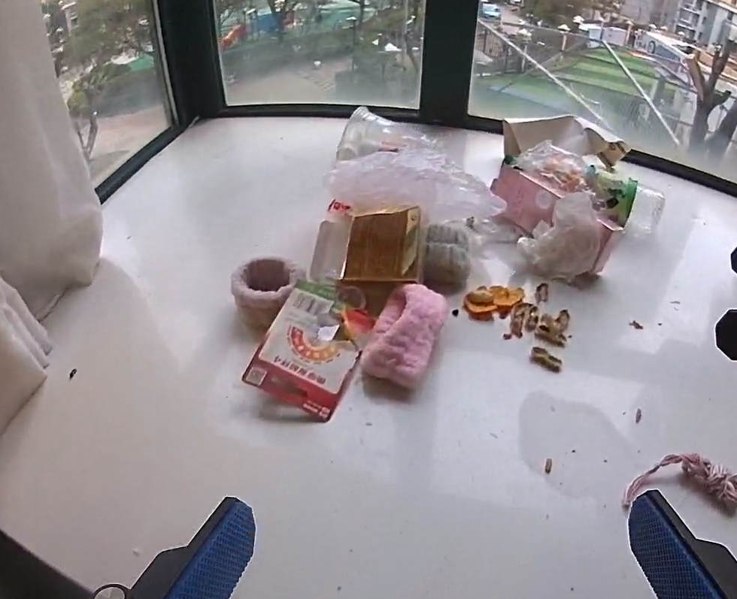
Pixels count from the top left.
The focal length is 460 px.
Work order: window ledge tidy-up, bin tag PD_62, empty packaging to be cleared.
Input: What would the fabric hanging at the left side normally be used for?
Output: It is a curtain, normally used to cover a window and block light or give privacy.
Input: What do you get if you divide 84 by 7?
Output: Dividing 84 by 7 gives 12.
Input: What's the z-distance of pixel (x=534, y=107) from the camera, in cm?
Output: 71.7
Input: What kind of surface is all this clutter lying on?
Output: It is lying on a smooth, shiny white surface beside some windows.
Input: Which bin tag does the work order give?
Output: PD_62
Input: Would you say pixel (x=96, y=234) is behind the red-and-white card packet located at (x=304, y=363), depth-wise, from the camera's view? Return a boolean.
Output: true
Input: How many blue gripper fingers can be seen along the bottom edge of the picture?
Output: There are two blue gripper fingers.
